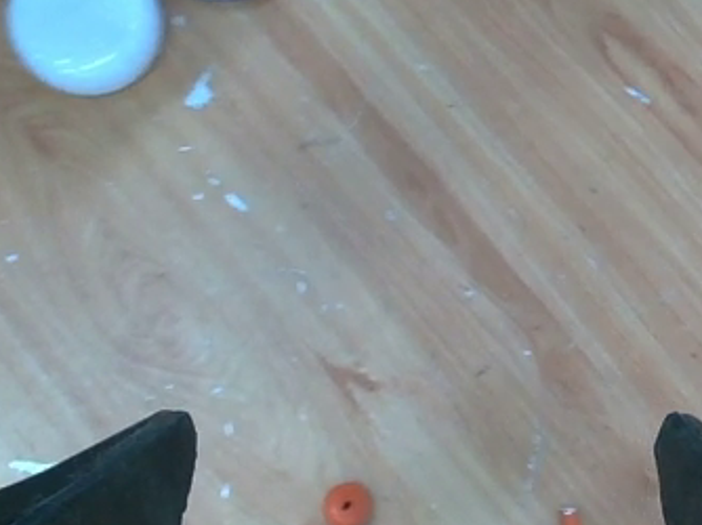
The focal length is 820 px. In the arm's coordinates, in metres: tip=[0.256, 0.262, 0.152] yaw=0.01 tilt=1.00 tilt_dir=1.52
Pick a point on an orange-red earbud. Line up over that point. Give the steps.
Orange-red earbud: at (349, 507)
Going straight down, the gripper lands at: (402, 436)
Offset right in the picture ≈ -0.017 m
Offset up in the picture ≈ -0.024 m
Picture right, in the arm's axes = (cos(yaw), sin(yaw)) = (cos(0.01), sin(0.01)) = (1.000, 0.010)
Picture up, in the arm's axes = (-sin(yaw), cos(yaw)) = (-0.010, 1.000)
Move = offset right × picture right + offset up × picture up = -0.017 × (1.000, 0.010) + (-0.024) × (-0.010, 1.000) = (-0.017, -0.024) m
New position = tip + move = (0.256, 0.262) + (-0.017, -0.024) = (0.239, 0.238) m
Distance to move = √((-0.017)² + (-0.024)²) = 0.029 m
Lined up already (within 0.02 m)? 0.029 ≥ 0.02, so no
